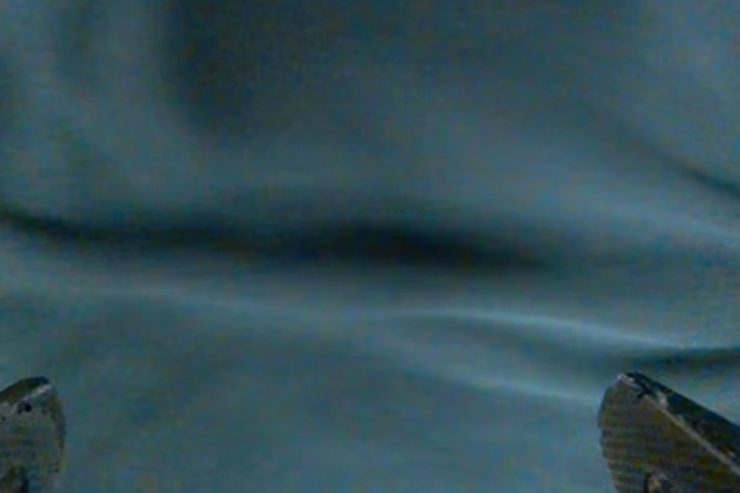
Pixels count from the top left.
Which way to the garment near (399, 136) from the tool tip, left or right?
That's right.

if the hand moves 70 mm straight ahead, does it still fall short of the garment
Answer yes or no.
Yes.

